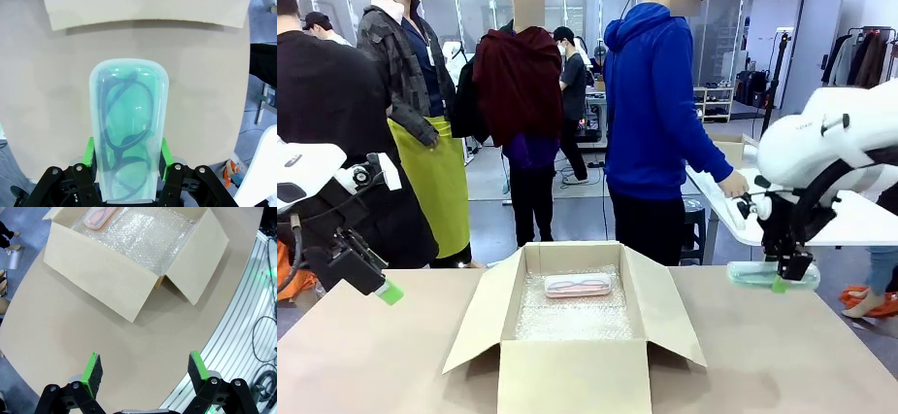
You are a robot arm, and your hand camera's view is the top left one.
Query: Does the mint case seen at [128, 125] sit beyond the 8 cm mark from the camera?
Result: Yes.
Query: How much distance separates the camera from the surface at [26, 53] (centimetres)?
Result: The depth is 23.4 cm.
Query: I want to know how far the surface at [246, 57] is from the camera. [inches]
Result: Around 11.2 in.
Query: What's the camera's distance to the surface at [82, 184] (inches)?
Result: 3.3 in or so.
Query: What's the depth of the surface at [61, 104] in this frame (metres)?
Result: About 0.278 m from the camera.
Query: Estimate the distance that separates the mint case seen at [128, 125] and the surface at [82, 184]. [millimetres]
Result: Roughly 61 mm.
